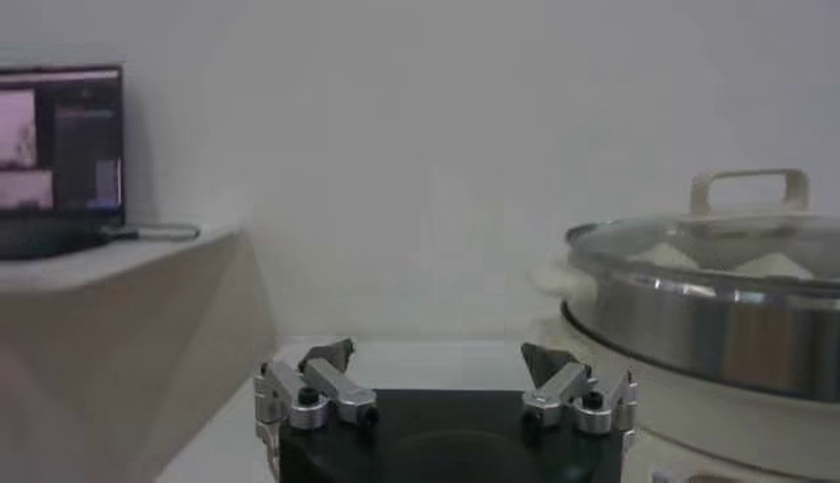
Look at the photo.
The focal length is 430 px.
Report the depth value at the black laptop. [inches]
I'd say 26.6 inches.
